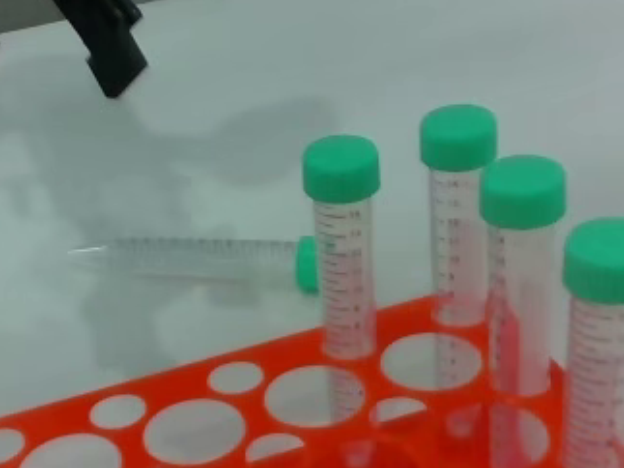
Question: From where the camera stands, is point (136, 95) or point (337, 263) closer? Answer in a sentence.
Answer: Comparing how far point (136, 95) and point (337, 263) are from the camera, the nearer is point (337, 263).

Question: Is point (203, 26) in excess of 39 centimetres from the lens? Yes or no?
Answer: yes

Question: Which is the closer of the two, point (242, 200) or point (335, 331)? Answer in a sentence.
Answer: In the comparison between point (242, 200) and point (335, 331), the closer to the camera is point (335, 331).

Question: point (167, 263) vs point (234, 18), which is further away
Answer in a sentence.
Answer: Comparing point (167, 263) with point (234, 18), the object at greater depth is point (234, 18).

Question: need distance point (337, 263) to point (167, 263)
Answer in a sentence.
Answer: The Euclidean distance from point (337, 263) to point (167, 263) measures 19.5 centimetres.

